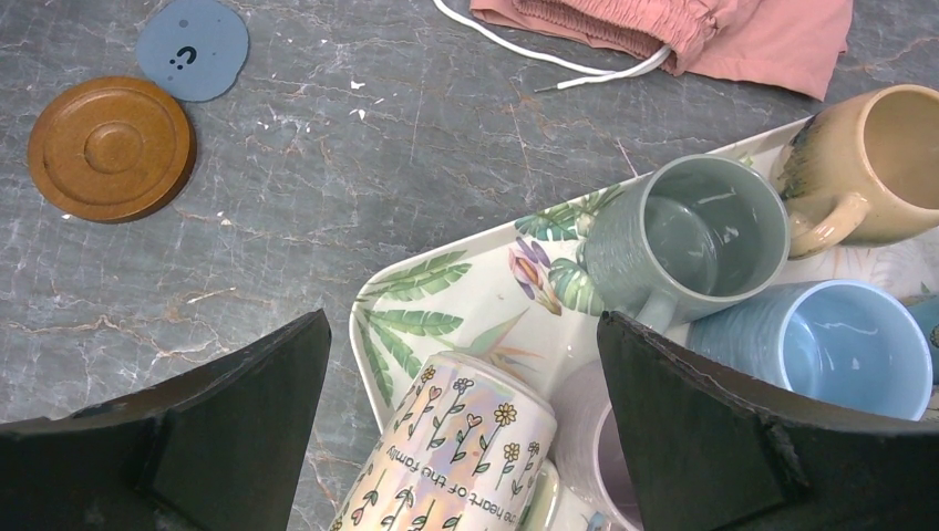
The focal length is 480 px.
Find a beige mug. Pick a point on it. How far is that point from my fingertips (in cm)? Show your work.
Where the fingertips would meet: pixel (462, 321), depth ≈ 15.0 cm
Beige mug: pixel (855, 166), depth ≈ 28.8 cm
Forward = object depth − fingertip depth = 28.8 − 15.0 = 13.8 cm
Right of the fingertips ≈ 23.8 cm
Down from the fingertips ≈ -7.8 cm
Straight-line distance = √(forward² + right² + down²) = √(13.8² + 23.8² + (-7.8)²) = 28.6 cm
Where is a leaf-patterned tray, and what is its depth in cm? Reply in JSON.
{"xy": [491, 299], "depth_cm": 34.2}
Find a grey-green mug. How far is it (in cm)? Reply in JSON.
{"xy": [685, 248], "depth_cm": 35.0}
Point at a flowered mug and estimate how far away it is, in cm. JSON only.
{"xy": [451, 467], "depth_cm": 22.9}
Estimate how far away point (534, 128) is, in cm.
37.5
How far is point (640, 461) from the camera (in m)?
0.115
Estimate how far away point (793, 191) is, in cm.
32.8
